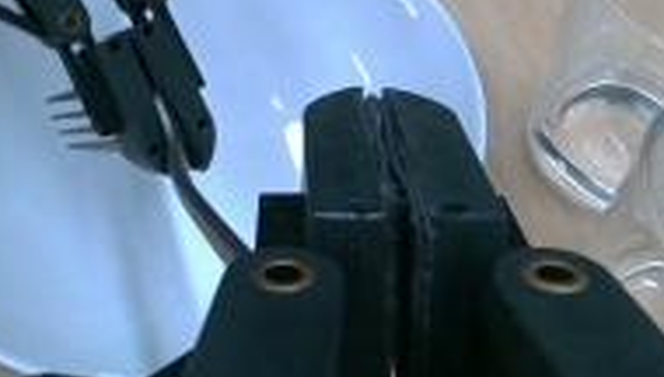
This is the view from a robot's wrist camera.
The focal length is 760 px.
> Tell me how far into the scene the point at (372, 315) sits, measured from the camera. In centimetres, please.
8.2
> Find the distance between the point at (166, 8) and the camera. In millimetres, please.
190
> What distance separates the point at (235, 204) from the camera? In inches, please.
10.0
